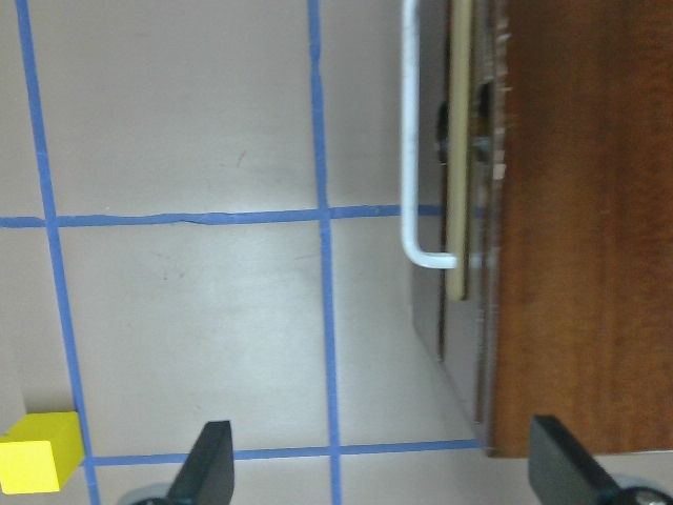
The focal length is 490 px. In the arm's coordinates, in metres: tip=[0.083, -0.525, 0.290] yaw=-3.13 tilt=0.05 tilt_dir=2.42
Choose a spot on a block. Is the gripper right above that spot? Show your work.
Block: at (43, 447)
Where the gripper would land: (342, 269)
Error right in the image ≈ -0.265 m
Error up in the image ≈ -0.142 m
Image right, in the arm's axes = (cos(yaw), sin(yaw)) = (cos(-3.13), sin(-3.13)) = (-1.000, -0.012)
Image up, in the arm's axes = (-sin(yaw), cos(yaw)) = (0.012, -1.000)
Move = error right · image right + error up · image up = -0.265 · (-1.000, -0.012) + (-0.142) · (0.012, -1.000) = (0.263, 0.145) m
Goal = tip + move = (0.083, -0.525) + (0.263, 0.145) = (0.346, -0.380) m
Distance to move = √(0.263² + 0.145²) = 0.300 m
Lined up (within 0.02 m)? 0.300 ≥ 0.02, so no
